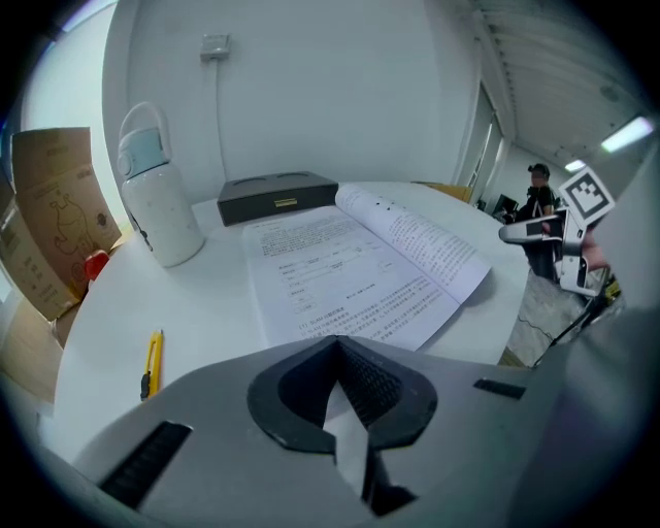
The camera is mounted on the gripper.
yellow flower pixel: no yellow flower in this image
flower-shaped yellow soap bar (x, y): can't see any flower-shaped yellow soap bar
measured depth of the notebook at (352, 257): 19.4 cm
